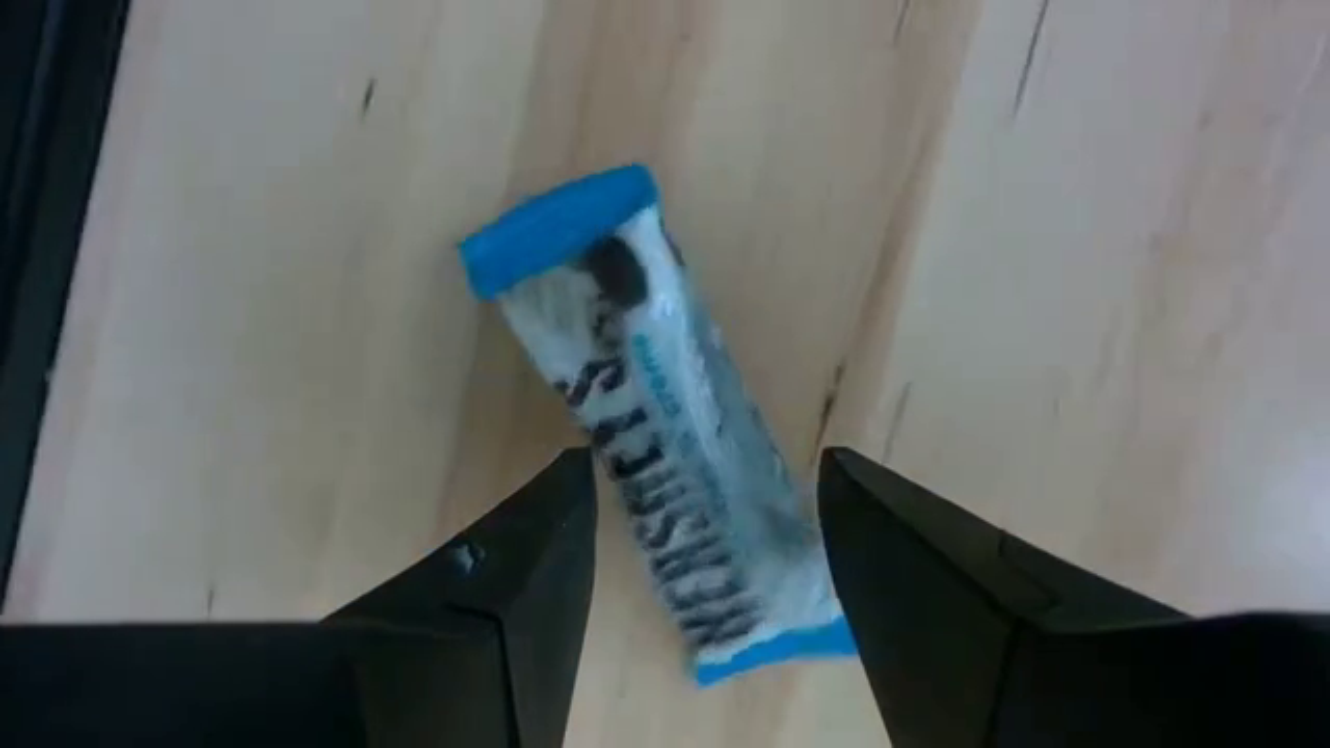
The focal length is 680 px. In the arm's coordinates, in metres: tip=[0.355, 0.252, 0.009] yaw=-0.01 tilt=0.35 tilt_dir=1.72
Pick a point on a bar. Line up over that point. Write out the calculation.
Bar: pixel (655, 424)
Spot straight below the gripper: (726, 484)
Offset right in the picture ≈ -0.011 m
Offset up in the picture ≈ 0.010 m
Picture right, in the arm's axes = (cos(yaw), sin(yaw)) = (cos(-0.01), sin(-0.01)) = (1.000, -0.010)
Picture up, in the arm's axes = (-sin(yaw), cos(yaw)) = (0.010, 1.000)
Move = offset right × picture right + offset up × picture up = -0.011 × (1.000, -0.010) + 0.010 × (0.010, 1.000) = (-0.011, 0.010) m
Goal = tip + move = (0.355, 0.252) + (-0.011, 0.010) = (0.344, 0.262) m
Length of the move = √((-0.011)² + 0.010²) = 0.015 m
Lined up before the move (within 0.02 m)? 0.015 < 0.02, so yes
